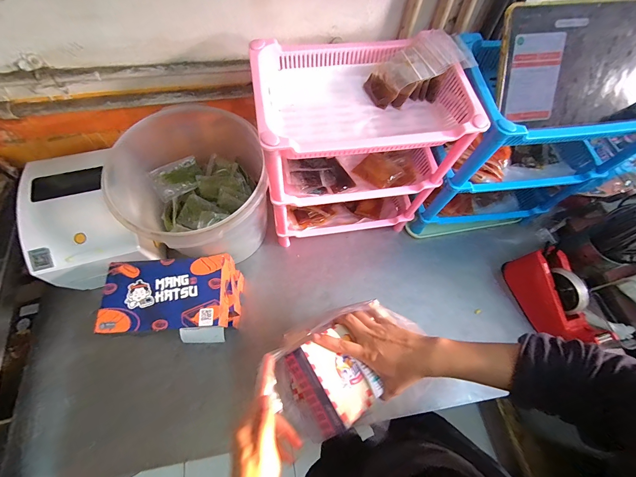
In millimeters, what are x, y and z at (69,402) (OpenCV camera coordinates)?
(-434, 286, 502)

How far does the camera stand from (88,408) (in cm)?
50.1

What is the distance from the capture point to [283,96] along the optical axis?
447 mm

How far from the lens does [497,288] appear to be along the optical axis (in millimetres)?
644

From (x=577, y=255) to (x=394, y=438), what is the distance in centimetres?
50.9

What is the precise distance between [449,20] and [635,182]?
0.452 m

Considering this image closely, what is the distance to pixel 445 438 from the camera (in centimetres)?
48.8

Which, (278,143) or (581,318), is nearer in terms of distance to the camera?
(278,143)

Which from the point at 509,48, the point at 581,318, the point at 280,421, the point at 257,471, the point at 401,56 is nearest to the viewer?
the point at 257,471

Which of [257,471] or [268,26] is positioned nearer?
[257,471]

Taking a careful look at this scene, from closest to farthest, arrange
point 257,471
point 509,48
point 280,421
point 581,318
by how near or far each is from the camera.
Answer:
point 257,471 → point 280,421 → point 509,48 → point 581,318

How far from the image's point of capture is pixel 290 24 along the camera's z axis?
1.539 feet

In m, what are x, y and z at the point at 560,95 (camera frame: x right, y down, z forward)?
(0.358, -0.212, 0.424)

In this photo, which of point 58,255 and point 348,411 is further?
point 58,255

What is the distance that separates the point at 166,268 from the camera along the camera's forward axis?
45.8cm

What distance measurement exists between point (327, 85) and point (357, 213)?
0.949ft

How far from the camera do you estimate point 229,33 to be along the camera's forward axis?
0.457 m

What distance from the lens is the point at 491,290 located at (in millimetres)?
642

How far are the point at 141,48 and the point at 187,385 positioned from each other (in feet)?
1.891

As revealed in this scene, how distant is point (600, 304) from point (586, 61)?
50.1 cm

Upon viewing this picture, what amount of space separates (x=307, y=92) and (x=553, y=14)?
0.345 metres

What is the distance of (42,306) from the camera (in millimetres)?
555

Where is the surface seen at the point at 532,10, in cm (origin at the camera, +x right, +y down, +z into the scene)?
(28.3, -30.0, 37.8)
